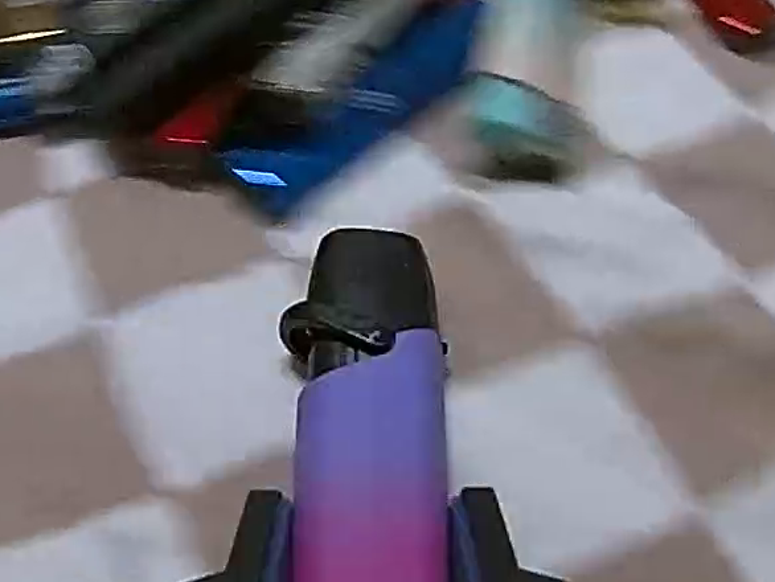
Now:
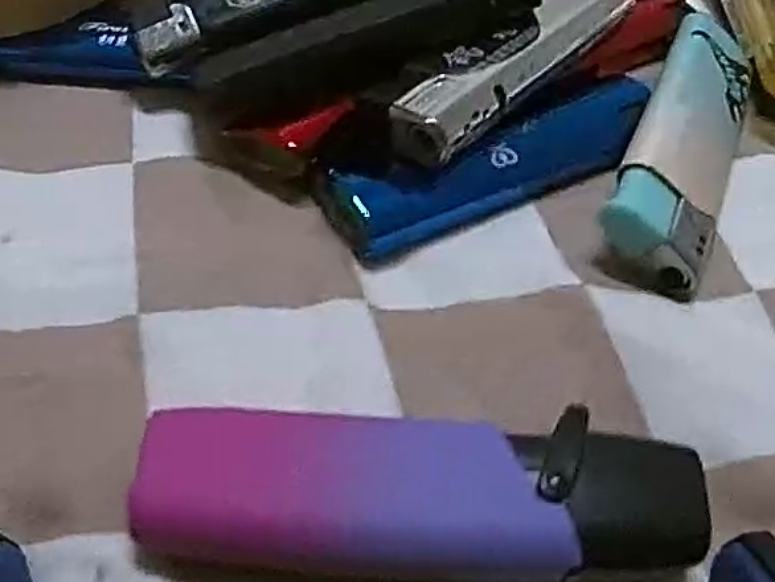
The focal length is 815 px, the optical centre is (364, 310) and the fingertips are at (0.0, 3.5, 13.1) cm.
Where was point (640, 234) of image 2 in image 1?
[506, 135]
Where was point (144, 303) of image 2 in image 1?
[94, 311]
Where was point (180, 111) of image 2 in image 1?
[85, 137]
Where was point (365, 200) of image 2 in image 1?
[259, 169]
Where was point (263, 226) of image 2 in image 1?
[179, 217]
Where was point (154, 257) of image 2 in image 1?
[92, 270]
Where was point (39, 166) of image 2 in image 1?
out of view
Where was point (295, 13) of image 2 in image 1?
[157, 23]
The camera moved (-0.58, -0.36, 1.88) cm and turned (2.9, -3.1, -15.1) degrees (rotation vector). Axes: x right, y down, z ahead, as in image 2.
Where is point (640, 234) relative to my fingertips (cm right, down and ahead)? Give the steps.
In image 1: (506, 135)
Lens distortion: too large to triangulate
Depth by eye ≈ 14.4 cm
Right of the camera ≈ 5.1 cm
Down from the camera ≈ -1.4 cm
Offset = (right, down, depth) − fingertips = (5.1, -1.4, 14.4) − (0.0, 3.5, 13.1) = (5.1, -4.9, 1.3) cm
Between the fingers? no
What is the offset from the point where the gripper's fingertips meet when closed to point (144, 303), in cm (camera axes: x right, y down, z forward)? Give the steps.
In image 1: (94, 311)
Lens distortion: too large to triangulate
Depth by eye ≈ 13.6 cm
Right of the camera = (x − centre x) × depth / focal length = (144 − 364) × 13.6 / 815 = -3.7 cm
Down from the camera = (y − centre y) × depth / focal length = (303 − 310) × 13.6 / 815 = -0.1 cm
Offset = (right, down, depth) − fingertips = (-3.7, -0.1, 13.6) − (0.0, 3.5, 13.1) = (-3.7, -3.6, 0.5) cm
Between the fingers? no
